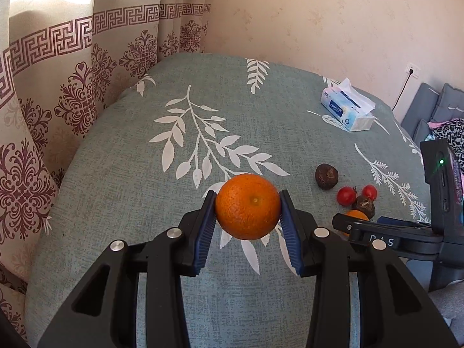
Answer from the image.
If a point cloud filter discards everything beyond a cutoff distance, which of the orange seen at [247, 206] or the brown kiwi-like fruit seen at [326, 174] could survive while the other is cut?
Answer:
the orange
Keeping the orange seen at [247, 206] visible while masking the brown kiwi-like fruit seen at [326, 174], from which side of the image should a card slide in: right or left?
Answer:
right
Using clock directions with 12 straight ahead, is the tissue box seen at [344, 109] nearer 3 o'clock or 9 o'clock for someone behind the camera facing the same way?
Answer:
3 o'clock
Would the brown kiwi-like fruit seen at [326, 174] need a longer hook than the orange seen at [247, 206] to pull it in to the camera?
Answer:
yes
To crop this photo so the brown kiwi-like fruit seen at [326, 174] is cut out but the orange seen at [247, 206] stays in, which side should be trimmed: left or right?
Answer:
right
